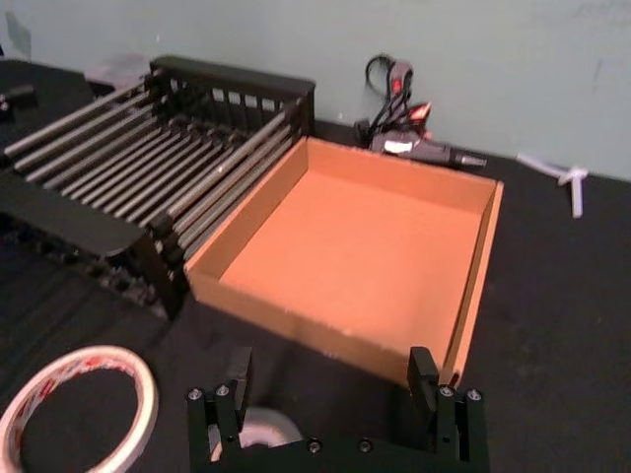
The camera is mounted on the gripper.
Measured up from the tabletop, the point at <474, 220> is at 0 cm.
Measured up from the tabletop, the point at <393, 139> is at 3 cm.
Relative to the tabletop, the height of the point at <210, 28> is 10 cm.
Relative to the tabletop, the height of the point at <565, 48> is 12 cm.
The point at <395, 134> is 3 cm above the tabletop.
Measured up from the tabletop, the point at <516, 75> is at 9 cm.
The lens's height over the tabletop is 25 cm.
